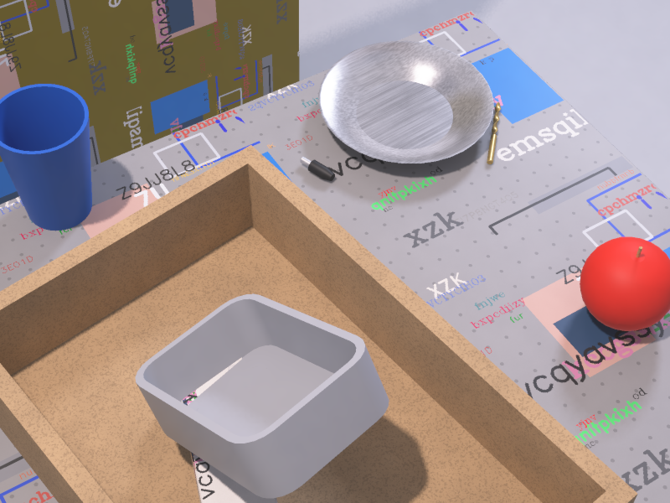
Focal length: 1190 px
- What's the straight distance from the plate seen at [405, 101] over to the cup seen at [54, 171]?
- about 319 mm
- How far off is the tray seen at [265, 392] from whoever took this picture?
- about 774 mm
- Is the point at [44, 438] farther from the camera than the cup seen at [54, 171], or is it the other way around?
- the cup seen at [54, 171]
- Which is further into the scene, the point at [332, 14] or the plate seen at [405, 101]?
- the point at [332, 14]
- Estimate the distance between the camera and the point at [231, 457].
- about 687 mm
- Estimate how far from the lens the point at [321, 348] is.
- about 756 mm
